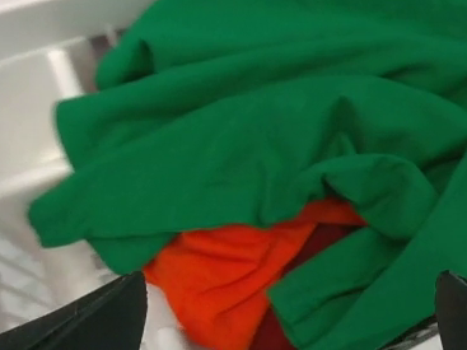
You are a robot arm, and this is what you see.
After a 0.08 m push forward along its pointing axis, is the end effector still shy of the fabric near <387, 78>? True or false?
true
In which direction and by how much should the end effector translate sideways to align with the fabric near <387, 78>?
The lateral offset of the fabric near <387, 78> from the gripper fingertips is 0.054 m right.
